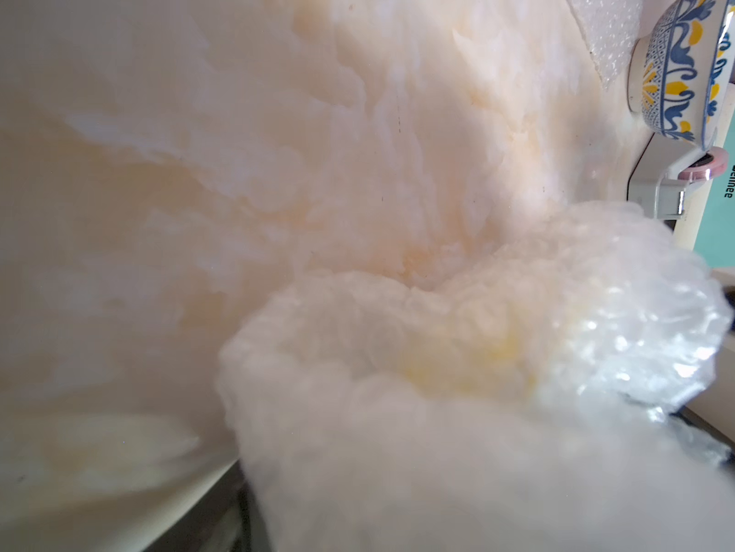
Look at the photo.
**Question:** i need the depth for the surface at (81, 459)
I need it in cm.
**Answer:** 7.6 centimeters.

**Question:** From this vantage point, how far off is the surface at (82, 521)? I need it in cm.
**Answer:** 7.8 centimeters.

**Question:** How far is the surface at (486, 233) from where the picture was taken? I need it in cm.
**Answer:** 14.9 centimeters.

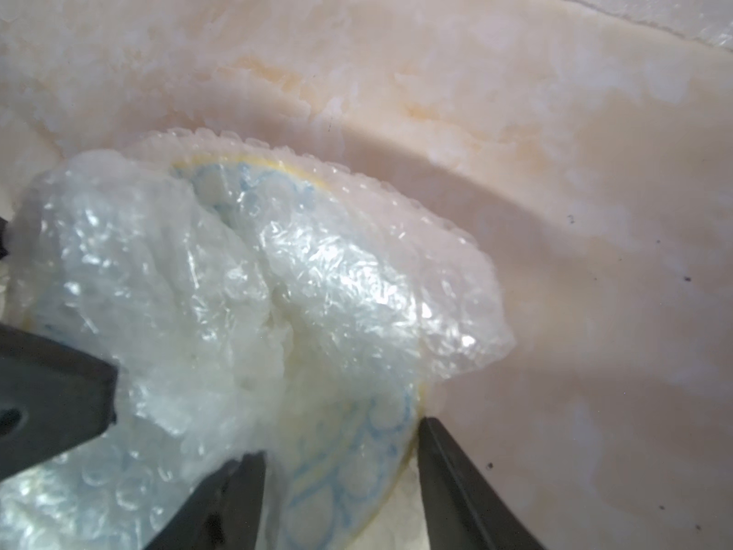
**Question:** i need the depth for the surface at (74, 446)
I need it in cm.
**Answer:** 6.6 centimeters.

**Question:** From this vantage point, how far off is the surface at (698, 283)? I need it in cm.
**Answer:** 12.8 centimeters.

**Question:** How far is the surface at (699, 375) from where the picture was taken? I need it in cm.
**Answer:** 12.2 centimeters.

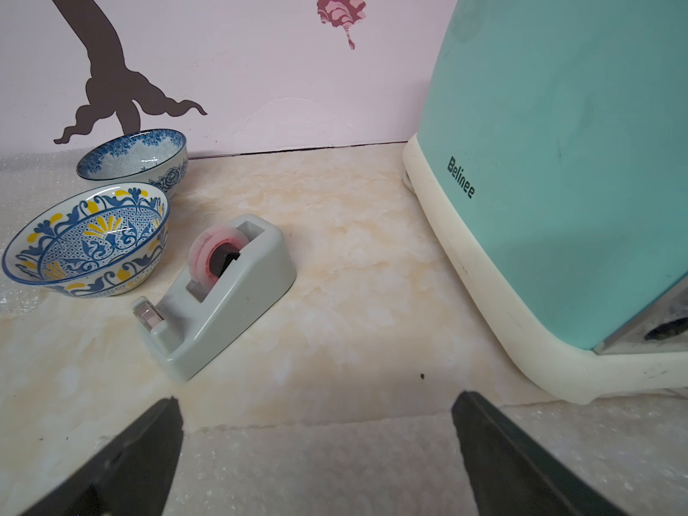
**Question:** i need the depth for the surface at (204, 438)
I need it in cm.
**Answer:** 17.0 centimeters.

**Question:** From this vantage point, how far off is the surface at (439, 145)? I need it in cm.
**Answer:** 27.3 centimeters.

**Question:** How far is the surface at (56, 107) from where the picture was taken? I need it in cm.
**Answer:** 41.1 centimeters.

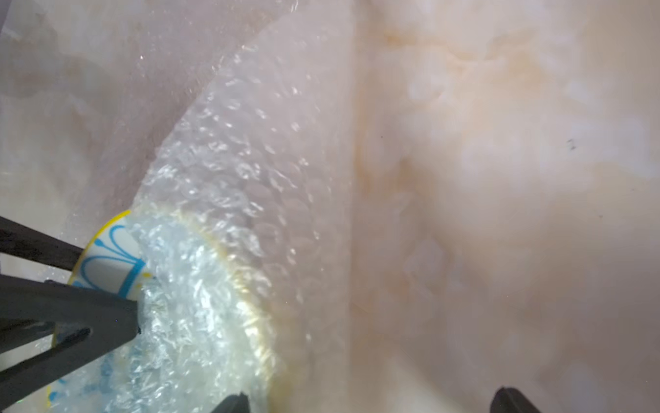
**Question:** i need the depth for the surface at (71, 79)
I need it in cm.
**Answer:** 32.0 centimeters.

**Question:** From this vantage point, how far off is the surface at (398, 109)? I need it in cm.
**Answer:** 14.3 centimeters.

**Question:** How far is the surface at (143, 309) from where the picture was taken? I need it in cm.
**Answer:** 14.5 centimeters.

